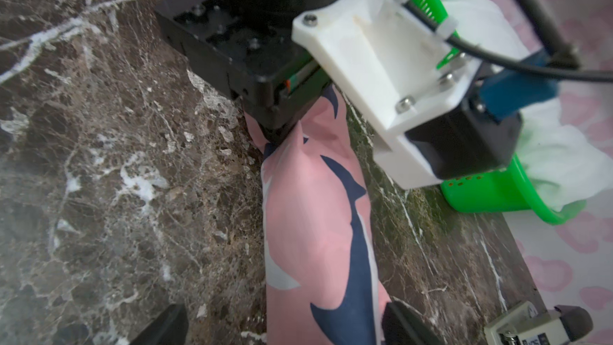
From the hand's current position, the green basket at (501, 190) is to the right.
